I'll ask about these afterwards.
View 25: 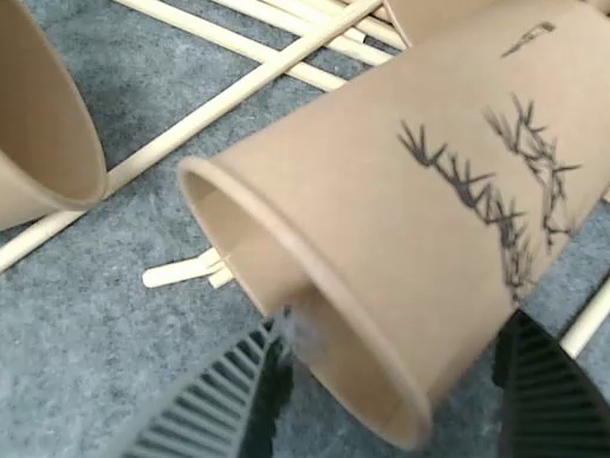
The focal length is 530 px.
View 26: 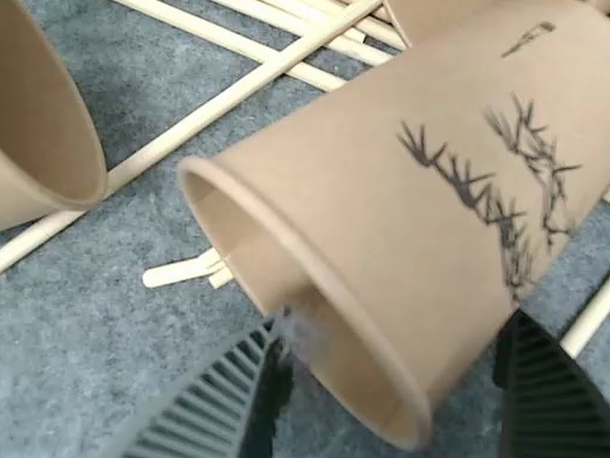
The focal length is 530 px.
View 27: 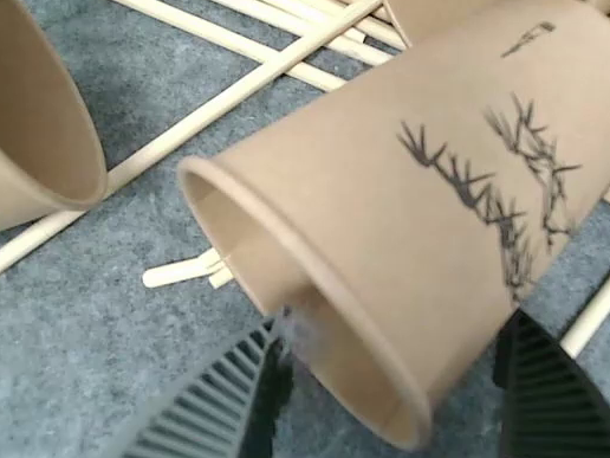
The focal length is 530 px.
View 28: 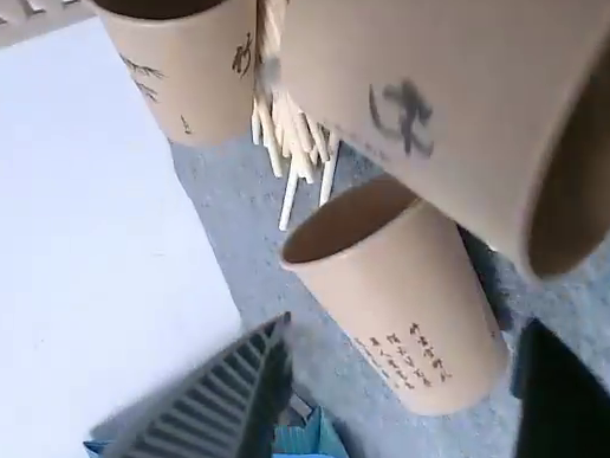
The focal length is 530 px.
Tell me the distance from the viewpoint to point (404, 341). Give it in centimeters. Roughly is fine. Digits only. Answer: 20
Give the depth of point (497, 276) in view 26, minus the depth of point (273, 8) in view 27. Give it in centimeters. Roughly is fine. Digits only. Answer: -9
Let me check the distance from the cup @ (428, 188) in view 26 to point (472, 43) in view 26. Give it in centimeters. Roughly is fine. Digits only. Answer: 4
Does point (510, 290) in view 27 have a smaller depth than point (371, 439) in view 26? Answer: Yes.
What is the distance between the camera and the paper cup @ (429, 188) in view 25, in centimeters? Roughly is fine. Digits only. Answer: 8
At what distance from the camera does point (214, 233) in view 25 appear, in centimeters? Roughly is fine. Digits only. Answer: 13
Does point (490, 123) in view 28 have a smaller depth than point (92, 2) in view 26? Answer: Yes.
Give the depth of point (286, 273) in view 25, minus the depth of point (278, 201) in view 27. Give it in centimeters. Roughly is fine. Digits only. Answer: 5
